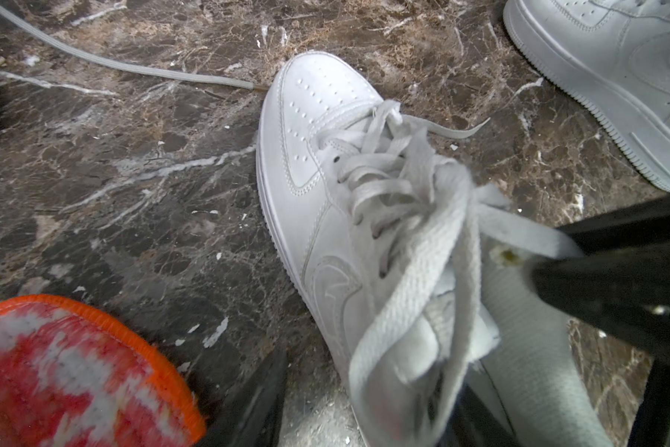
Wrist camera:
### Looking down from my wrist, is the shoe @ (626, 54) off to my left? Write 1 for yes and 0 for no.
0

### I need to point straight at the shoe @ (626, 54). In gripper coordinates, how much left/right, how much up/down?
Move 10.4 in right and 4.3 in up.

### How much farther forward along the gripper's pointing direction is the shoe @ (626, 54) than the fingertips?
The shoe @ (626, 54) is 8.5 in ahead.

